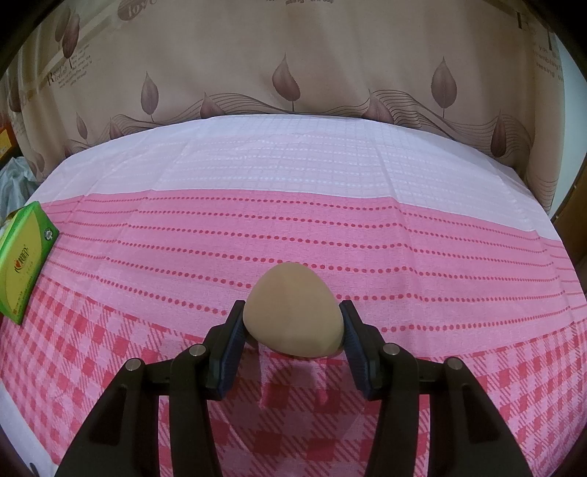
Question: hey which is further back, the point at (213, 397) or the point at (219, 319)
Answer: The point at (219, 319)

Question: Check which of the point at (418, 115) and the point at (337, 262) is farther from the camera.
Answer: The point at (418, 115)

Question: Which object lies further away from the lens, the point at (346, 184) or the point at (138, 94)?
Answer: The point at (138, 94)

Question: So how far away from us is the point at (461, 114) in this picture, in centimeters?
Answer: 26.3 centimeters

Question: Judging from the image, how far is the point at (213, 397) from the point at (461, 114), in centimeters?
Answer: 47.4 centimeters

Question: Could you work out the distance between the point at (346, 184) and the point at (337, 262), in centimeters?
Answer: 8.9 centimeters

